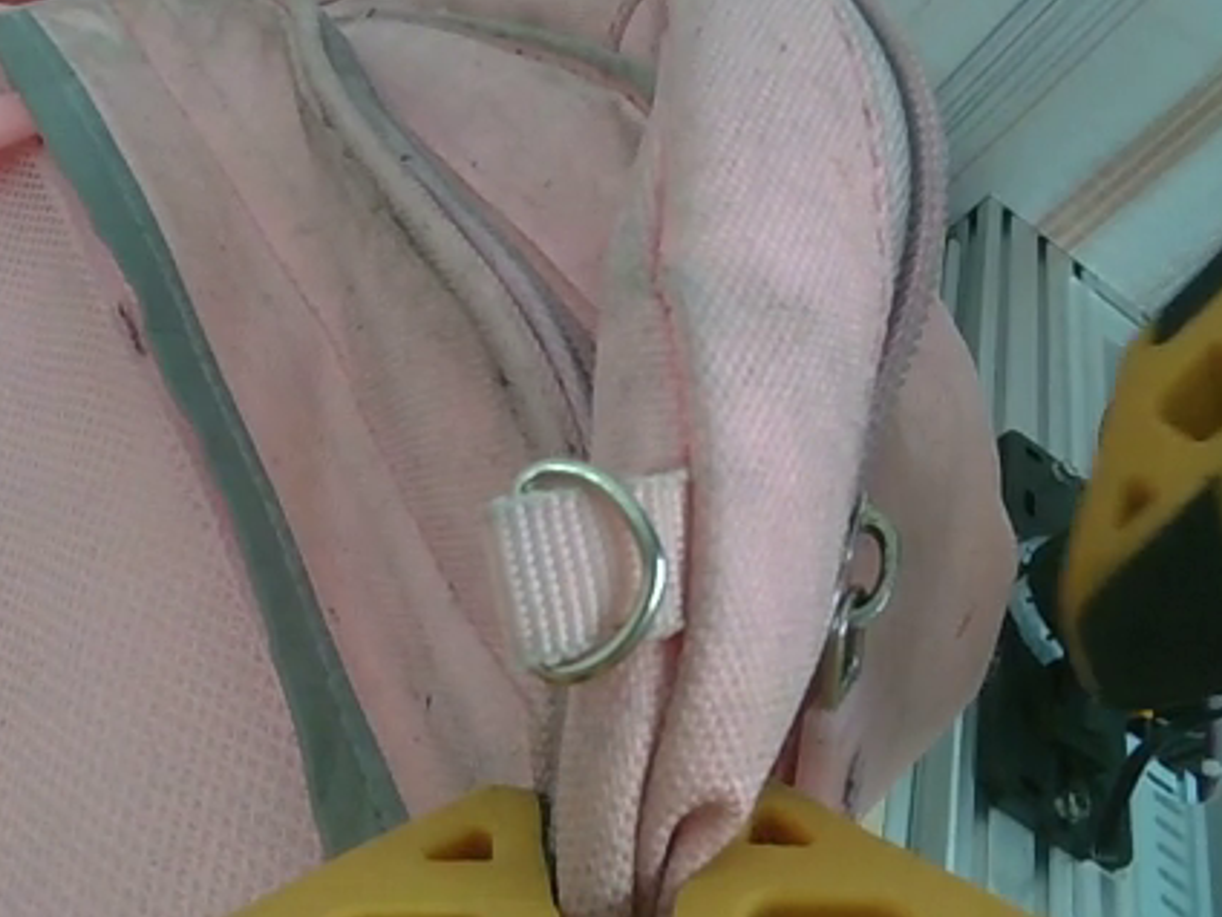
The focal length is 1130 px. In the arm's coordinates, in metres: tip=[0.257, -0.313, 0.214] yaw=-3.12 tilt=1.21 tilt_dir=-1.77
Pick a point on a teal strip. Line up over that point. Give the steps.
Teal strip: pixel (79, 131)
Where the gripper would land: (606, 835)
Error right in the picture ≈ -0.074 m
Error up in the picture ≈ 0.159 m
Picture right, in the arm's axes = (cos(yaw), sin(yaw)) = (cos(-3.12), sin(-3.12)) = (-1.000, -0.022)
Picture up, in the arm's axes = (-sin(yaw), cos(yaw)) = (0.022, -1.000)
Move = error right × picture right + error up × picture up = -0.074 × (-1.000, -0.022) + 0.159 × (0.022, -1.000) = (0.077, -0.157) m
New position = tip + move = (0.257, -0.313) + (0.077, -0.157) = (0.334, -0.470) m
Length of the move = √(0.077² + (-0.157)²) = 0.175 m
Lined up already (within 0.02 m)? 0.175 ≥ 0.02, so no
